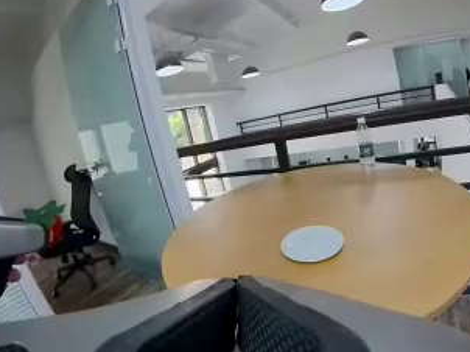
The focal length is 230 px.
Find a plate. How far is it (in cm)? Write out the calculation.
Position in the image: (313, 245)
Edge pixels: (280, 244), (343, 244)
Apparent span = 343 - 280 = 63 px
True span: about 15.6 cm
Distance from the camera = focal length * true span / apparent span = 230 * 15.6 / 63 = 57.0 cm
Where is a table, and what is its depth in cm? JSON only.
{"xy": [414, 211], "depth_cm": 55.8}
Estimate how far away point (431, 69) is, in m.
5.028
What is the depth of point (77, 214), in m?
2.099
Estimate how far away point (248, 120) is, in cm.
757.5
